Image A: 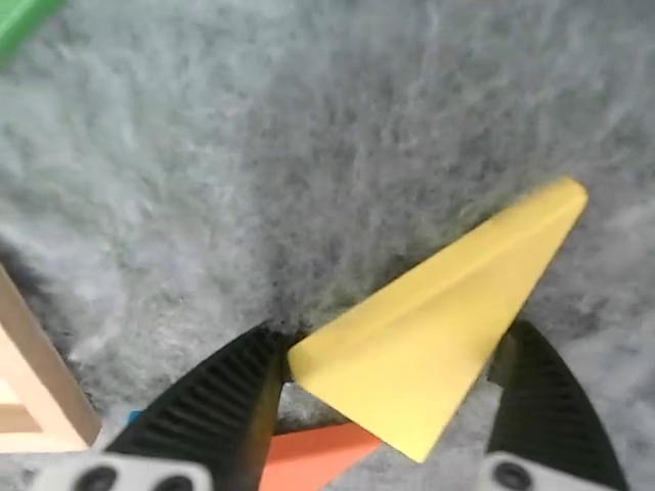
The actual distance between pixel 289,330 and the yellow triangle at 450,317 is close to 4.2 cm.
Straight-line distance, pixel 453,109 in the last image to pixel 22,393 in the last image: 13.1 cm.
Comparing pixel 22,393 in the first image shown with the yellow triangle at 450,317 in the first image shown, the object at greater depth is pixel 22,393 in the first image shown.
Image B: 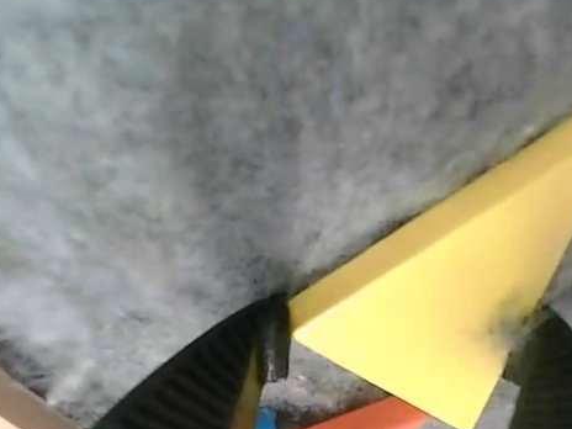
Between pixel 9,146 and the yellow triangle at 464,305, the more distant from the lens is the yellow triangle at 464,305.
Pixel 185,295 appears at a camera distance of 10.9 cm.
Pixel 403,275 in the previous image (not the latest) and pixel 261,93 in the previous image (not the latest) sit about 5.2 cm from each other.
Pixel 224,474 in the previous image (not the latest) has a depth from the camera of 7.7 cm.
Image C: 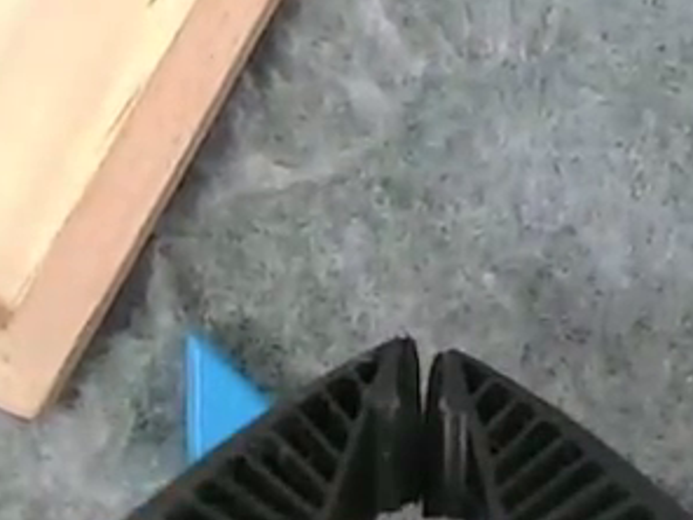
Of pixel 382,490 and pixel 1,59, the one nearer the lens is pixel 382,490.
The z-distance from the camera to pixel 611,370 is 17.6 cm.
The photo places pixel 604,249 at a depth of 17.6 cm.
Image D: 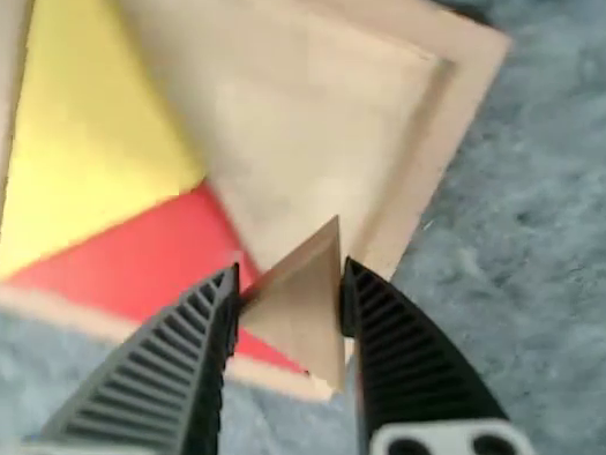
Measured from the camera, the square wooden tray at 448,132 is 13.0 cm away.
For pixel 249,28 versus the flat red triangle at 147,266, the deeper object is the flat red triangle at 147,266.
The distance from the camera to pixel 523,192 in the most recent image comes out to 13.9 cm.
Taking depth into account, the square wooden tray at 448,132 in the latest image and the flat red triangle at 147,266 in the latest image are 8.8 cm apart.
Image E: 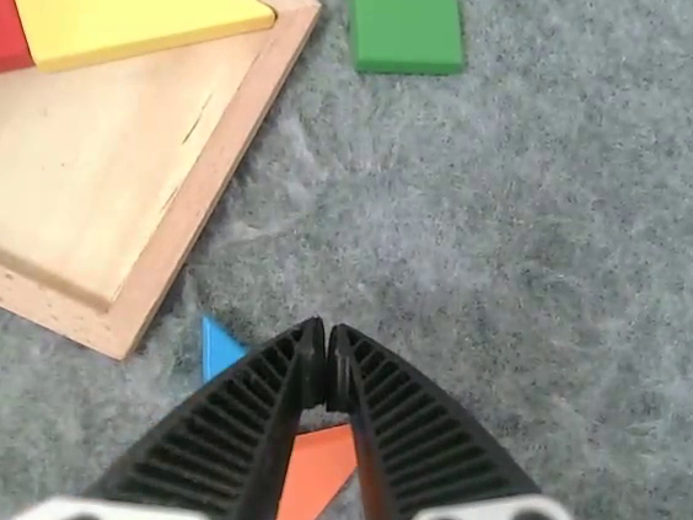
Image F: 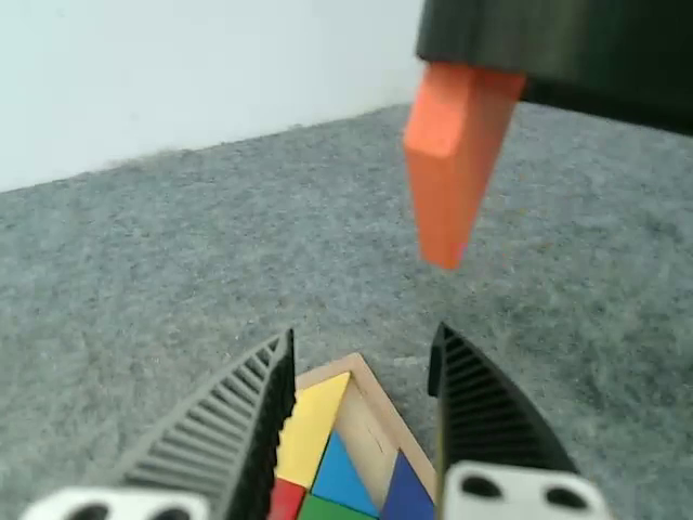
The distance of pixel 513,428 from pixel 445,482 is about 1.9 cm.
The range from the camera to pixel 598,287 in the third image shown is 17.6 cm.
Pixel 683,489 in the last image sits 25.6 cm from the camera.
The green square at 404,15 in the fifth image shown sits 17.7 cm from the camera.
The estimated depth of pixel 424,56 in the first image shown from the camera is 8.1 cm.
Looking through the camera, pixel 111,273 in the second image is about 10.4 cm away.
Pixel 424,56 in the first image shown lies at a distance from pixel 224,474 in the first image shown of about 7.8 cm.
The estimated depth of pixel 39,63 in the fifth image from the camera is 15.6 cm.
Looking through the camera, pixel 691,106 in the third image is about 17.9 cm away.
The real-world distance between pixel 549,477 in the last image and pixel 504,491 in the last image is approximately 0.8 cm.
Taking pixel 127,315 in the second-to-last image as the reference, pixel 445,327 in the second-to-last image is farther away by 2.7 cm.
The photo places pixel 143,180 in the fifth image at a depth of 16.3 cm.
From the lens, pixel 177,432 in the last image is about 8.7 cm away.
